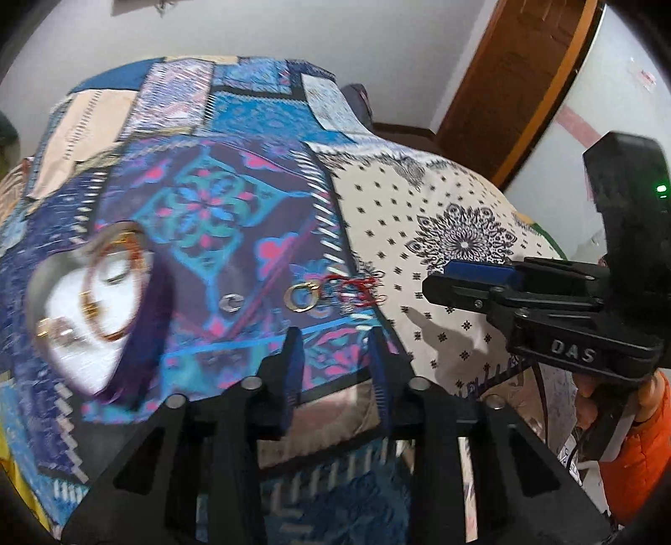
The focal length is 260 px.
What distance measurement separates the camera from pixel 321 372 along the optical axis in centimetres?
13.5

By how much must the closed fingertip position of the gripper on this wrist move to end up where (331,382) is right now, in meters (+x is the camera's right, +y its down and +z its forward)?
(-0.003, 0.027, 0.002)

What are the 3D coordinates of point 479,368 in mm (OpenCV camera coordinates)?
(104, 72, 158)

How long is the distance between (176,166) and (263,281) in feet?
0.42

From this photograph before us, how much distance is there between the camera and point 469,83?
137.9cm

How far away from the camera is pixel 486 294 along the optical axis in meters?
0.12

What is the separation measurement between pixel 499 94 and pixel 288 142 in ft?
6.17

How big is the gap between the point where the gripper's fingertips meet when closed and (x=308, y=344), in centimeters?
2.3

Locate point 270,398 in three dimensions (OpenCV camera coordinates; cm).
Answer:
(-2.2, 4.2, 7.5)

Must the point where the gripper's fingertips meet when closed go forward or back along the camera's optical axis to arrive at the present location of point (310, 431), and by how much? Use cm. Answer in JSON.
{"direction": "back", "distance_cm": 1.9}

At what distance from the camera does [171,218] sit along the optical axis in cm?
15.2

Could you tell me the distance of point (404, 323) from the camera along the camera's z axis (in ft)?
0.56

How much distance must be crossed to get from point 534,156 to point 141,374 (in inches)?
50.81

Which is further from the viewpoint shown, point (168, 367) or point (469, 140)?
point (469, 140)

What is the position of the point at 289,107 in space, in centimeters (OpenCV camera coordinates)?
(-10.2, -35.2, 47.1)

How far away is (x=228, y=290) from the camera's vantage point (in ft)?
0.48

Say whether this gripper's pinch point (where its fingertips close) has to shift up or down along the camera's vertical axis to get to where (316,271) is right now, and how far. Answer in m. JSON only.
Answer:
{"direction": "up", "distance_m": 0.034}

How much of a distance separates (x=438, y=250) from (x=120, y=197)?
0.28 metres

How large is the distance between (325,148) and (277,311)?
0.631 ft

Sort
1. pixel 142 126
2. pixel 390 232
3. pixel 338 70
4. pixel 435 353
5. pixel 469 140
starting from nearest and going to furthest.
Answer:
pixel 435 353
pixel 390 232
pixel 142 126
pixel 338 70
pixel 469 140

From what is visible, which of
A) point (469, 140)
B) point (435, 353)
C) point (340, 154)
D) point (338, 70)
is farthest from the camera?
point (469, 140)

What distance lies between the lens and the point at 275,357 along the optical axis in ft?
0.33

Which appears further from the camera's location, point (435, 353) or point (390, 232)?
point (390, 232)

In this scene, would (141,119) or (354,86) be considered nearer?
(141,119)

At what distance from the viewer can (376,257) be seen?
8.13 inches

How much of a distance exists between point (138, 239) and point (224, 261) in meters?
0.06

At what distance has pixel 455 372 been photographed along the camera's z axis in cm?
15.8
